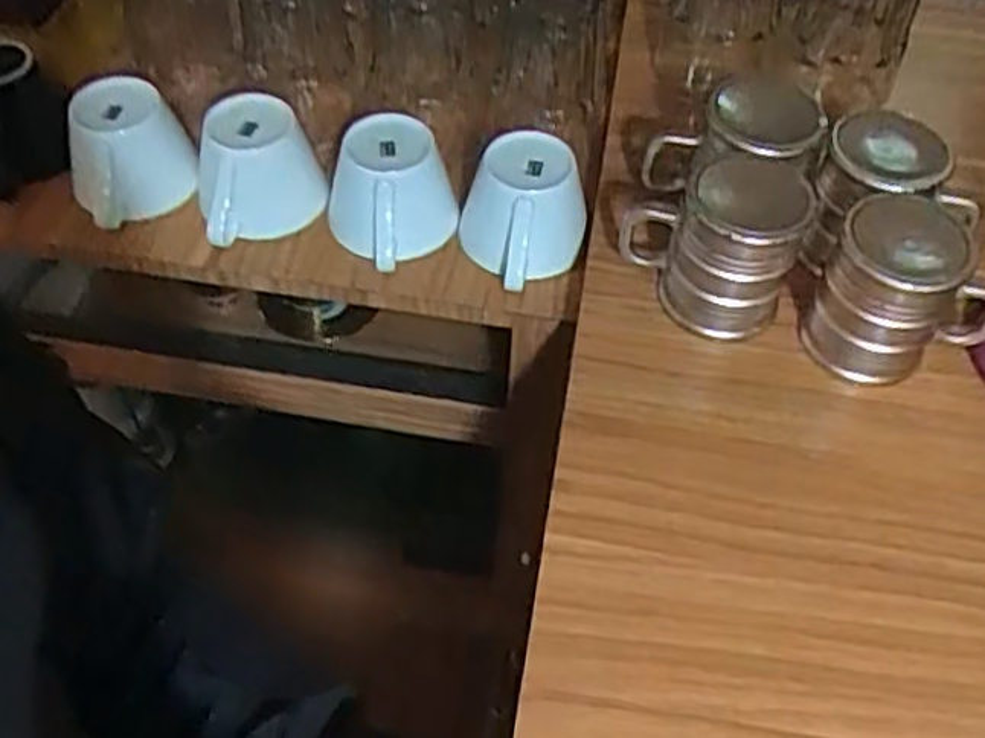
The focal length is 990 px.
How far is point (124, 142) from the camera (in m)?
0.648
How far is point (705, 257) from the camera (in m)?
0.556
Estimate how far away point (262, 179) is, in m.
0.639
